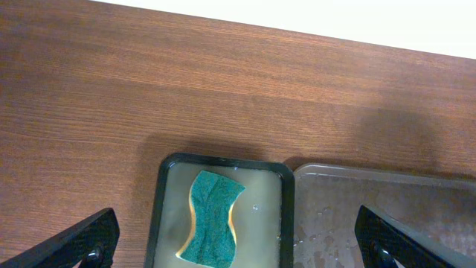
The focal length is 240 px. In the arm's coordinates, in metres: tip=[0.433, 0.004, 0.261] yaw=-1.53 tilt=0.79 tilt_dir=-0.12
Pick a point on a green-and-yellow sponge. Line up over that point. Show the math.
Green-and-yellow sponge: at (209, 248)
Spot straight below the gripper: (209, 215)
Gap right in the picture: about 0.001 m
Gap up in the picture: about -0.040 m
Picture right, in the arm's axes = (cos(yaw), sin(yaw)) = (cos(-1.53), sin(-1.53)) = (0.041, -0.999)
Picture up, in the arm's axes = (-sin(yaw), cos(yaw)) = (0.999, 0.041)
Move = gap right * picture right + gap up * picture up = 0.001 * (0.041, -0.999) + (-0.040) * (0.999, 0.041) = (-0.040, -0.003) m
Goal = tip + move = (0.433, 0.004) + (-0.040, -0.003) = (0.393, 0.001) m
Length of the move = sqrt((-0.040)^2 + (-0.003)^2) = 0.040 m
Lined up to begin with (within 0.02 m)? 0.040 >= 0.02, so no
